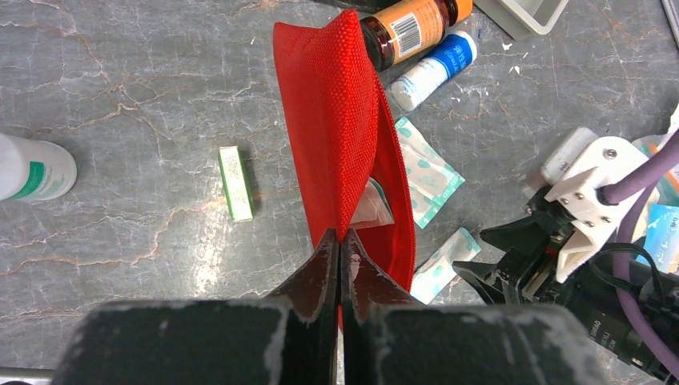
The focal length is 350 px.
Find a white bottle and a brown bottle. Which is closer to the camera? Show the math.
White bottle: pixel (38, 172), depth ≈ 22.9 cm
Brown bottle: pixel (406, 27), depth ≈ 27.5 cm
Comparison: 22.9 < 27.5
Closer: white bottle
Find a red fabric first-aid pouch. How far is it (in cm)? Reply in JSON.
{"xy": [335, 107], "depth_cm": 10.6}
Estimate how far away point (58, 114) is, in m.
0.270
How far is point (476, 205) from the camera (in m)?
0.342
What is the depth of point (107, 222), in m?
0.280
